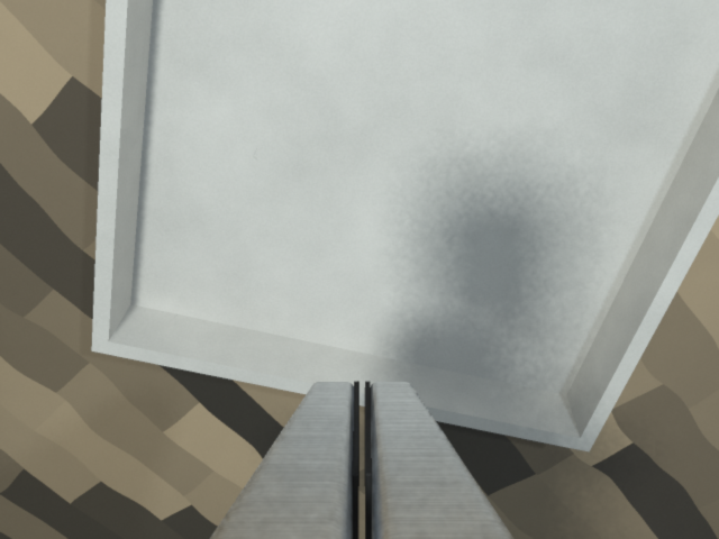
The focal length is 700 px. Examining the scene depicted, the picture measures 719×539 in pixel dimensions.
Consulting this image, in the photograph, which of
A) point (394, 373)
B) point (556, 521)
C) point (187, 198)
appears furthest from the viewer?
point (556, 521)

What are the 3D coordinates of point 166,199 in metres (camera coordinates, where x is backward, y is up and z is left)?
(-0.261, 0.026, 0.072)

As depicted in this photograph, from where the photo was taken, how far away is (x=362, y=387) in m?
0.27

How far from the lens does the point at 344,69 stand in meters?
0.23

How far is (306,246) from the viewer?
269mm

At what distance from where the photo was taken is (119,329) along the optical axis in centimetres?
27.1

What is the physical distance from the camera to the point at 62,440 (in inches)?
13.02

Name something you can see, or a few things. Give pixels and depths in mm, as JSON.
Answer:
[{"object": "tray", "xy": [407, 195], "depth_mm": 257}]

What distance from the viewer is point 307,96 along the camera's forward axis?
239 mm

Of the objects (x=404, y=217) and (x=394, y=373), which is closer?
(x=404, y=217)

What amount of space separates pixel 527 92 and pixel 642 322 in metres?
0.09

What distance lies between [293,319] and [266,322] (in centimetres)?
1.1

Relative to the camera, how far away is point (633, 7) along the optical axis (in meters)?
0.22

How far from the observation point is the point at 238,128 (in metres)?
0.25

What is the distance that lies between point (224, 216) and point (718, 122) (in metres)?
0.17

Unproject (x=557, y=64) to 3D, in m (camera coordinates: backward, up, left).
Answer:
(-0.231, 0.067, -0.065)

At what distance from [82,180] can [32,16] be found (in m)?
0.06

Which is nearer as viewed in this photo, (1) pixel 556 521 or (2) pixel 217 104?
(2) pixel 217 104
